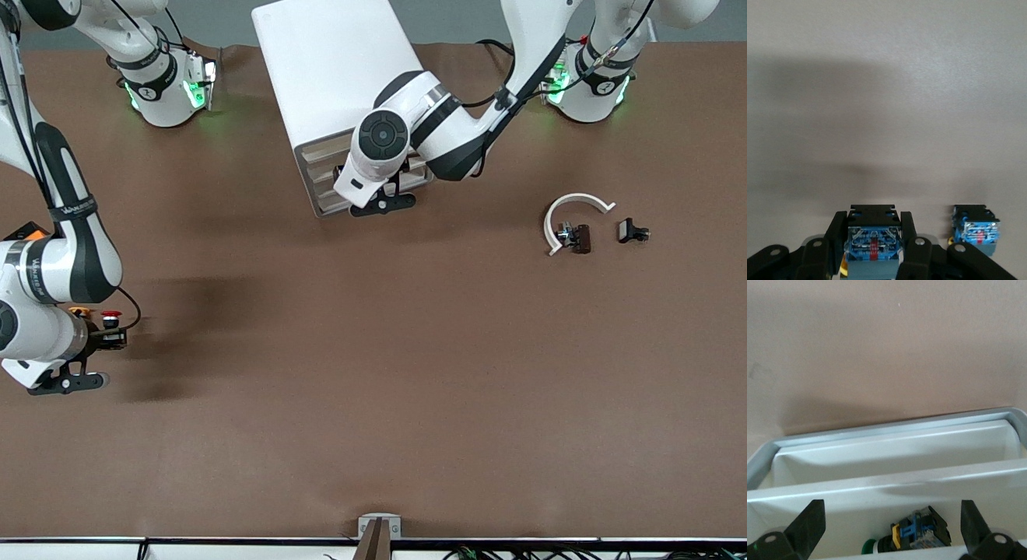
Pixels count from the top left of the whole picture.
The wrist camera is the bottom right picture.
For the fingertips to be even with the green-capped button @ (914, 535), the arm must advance 1.0 inches.
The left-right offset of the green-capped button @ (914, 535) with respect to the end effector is 0.6 inches to the right.
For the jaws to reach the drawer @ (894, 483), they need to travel 0.0 inches to the right, 0.6 inches up and 0.7 inches forward.
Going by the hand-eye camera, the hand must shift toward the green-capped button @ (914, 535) down.
